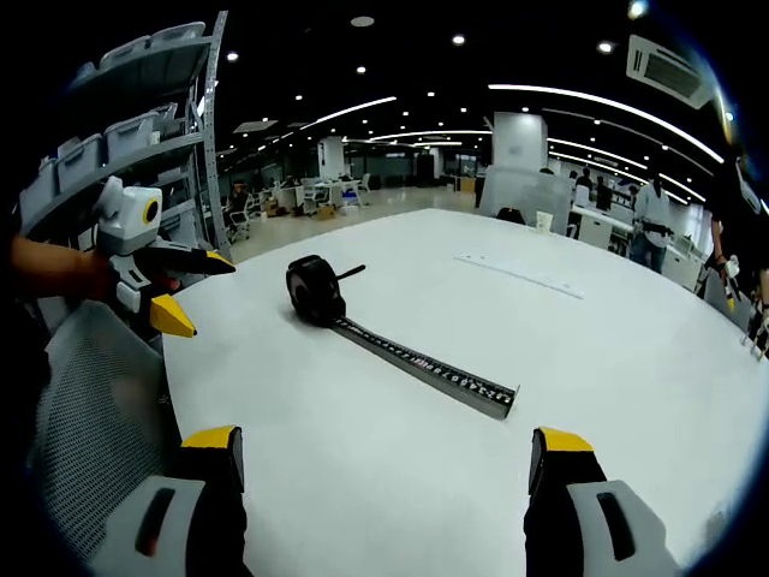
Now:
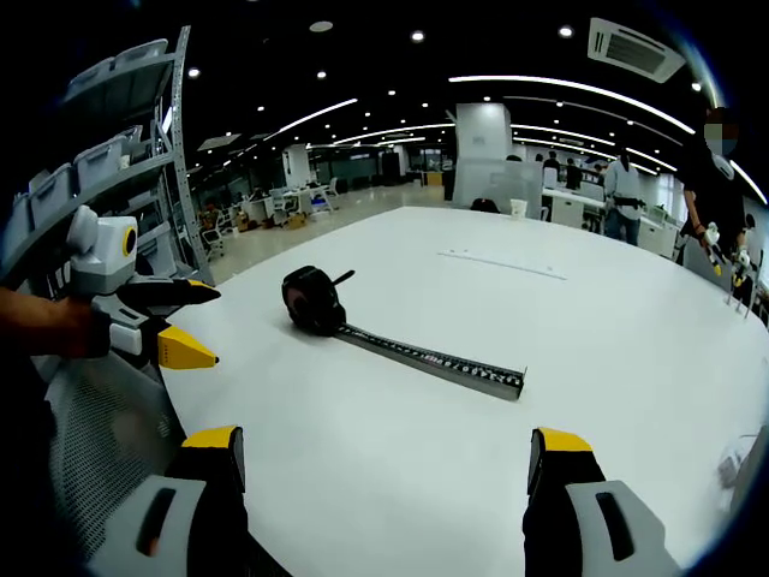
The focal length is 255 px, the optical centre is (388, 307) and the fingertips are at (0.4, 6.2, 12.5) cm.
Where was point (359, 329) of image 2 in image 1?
[356, 324]
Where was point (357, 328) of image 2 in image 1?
[354, 323]
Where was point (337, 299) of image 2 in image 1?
[337, 292]
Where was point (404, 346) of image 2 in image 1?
[396, 347]
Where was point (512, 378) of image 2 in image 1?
[502, 396]
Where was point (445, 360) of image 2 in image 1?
[435, 366]
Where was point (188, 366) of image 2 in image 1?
[171, 331]
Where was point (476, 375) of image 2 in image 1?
[465, 387]
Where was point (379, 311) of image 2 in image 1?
[381, 309]
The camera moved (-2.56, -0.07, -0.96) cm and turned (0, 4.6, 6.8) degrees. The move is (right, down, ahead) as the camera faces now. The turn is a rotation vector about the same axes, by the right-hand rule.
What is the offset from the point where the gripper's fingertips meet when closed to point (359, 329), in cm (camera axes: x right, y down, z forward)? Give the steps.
Match in image 1: (356, 324)
Lens distortion: small
Without the rotation = (356, 324) rotated by (0, -4.6, -6.8) degrees = (337, 329)
Parallax in x = 337 - 359 = -22 px
Pixels from centre = 337 - 388 = -51 px
Depth = (focal length * move right - pixels from centre * move ahead) / parallax = (255 * (-2.56) - (-51) * (-0.96)) / (-22) = (-652.8 - 48.96) / (-22) = -701.76 / (-22) = 31.9 cm
Right of the camera ~ -3.6 cm
Down from the camera ~ 2.9 cm
Offset = (right, down, depth) - fingertips = (-3.6, 2.9, 31.9) - (0.4, 6.2, 12.5) = (-4.0, -3.3, 19.4) cm
Between the fingers? no
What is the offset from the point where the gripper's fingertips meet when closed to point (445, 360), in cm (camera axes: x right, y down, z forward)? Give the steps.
Match in image 1: (435, 366)
Lens distortion: small
Without the rotation = (435, 366) rotated by (0, -4.6, -6.8) degrees = (421, 361)
Parallax in x = 421 - 445 = -24 px
Pixels from centre = 421 - 388 = 33 px
Depth = (focal length * move right - pixels from centre * move ahead) / parallax = (255 * (-2.56) - 33 * (-0.96)) / (-24) = (-652.8 - (-31.68)) / (-24) = -621.12 / (-24) = 25.9 cm
Right of the camera ~ 5.9 cm
Down from the camera ~ 5.5 cm
Offset = (right, down, depth) - fingertips = (5.9, 5.5, 25.9) - (0.4, 6.2, 12.5) = (5.5, -0.7, 13.4) cm
Between the fingers? no
